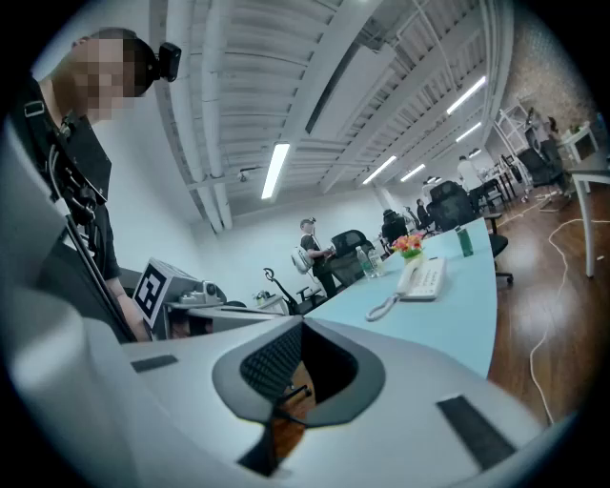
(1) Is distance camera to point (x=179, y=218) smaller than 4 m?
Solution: yes
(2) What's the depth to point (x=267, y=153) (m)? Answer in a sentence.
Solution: I'd say 2.28 m.
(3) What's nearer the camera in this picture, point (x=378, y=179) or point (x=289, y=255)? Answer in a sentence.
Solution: That's point (x=289, y=255).
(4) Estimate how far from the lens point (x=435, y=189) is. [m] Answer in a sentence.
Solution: The depth is 1.18 m.
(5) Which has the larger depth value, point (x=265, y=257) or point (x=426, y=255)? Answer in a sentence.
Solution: My answer is point (x=265, y=257).
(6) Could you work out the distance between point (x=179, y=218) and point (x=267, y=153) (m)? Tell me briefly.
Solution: About 1.97 m apart.
